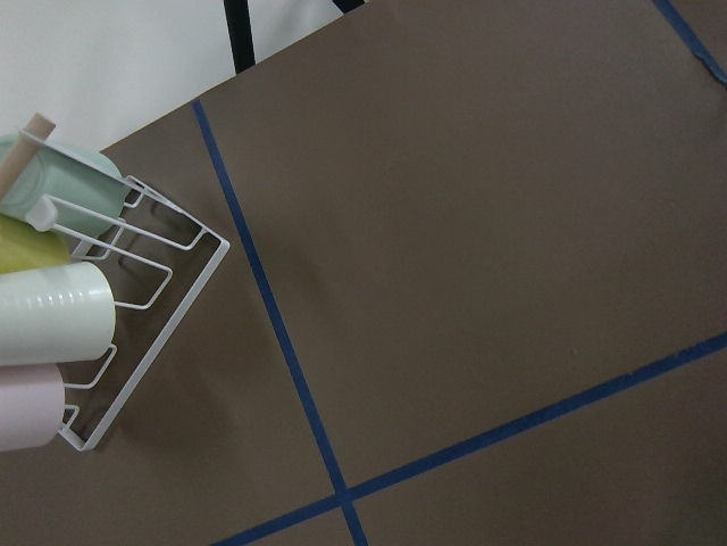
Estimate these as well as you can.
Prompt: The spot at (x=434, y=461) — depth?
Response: Around 40.1cm

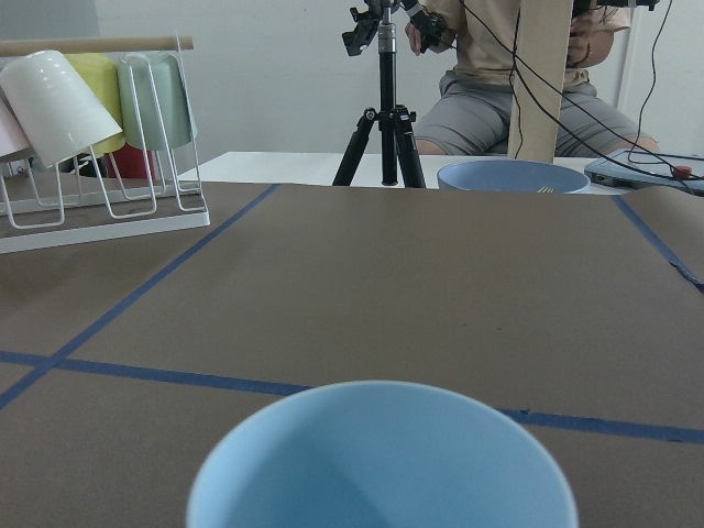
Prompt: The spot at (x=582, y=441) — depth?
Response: Around 23.4cm

